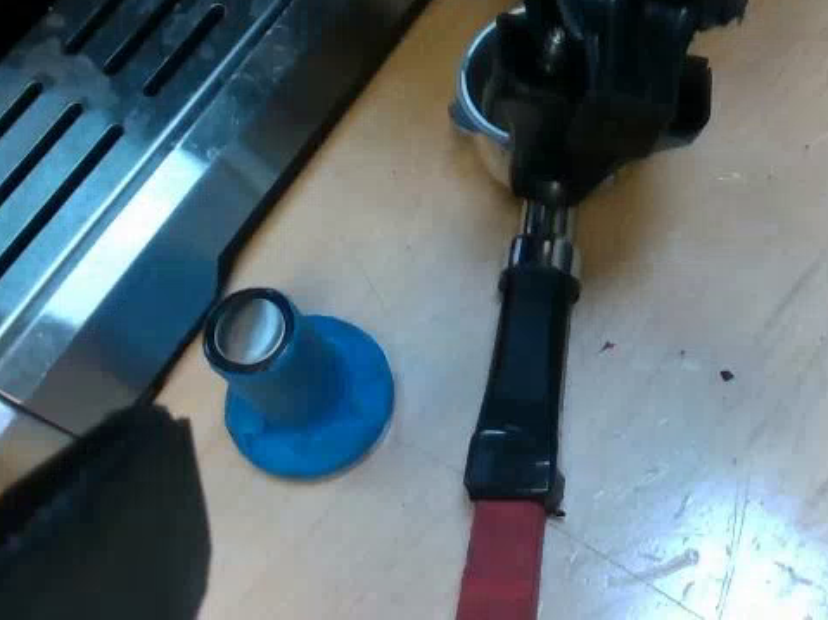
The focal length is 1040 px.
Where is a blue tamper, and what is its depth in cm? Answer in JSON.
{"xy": [301, 387], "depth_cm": 28.6}
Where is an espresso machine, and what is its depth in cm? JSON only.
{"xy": [146, 52], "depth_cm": 32.1}
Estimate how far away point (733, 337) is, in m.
0.34
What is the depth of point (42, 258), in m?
0.29
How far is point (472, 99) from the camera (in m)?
0.34
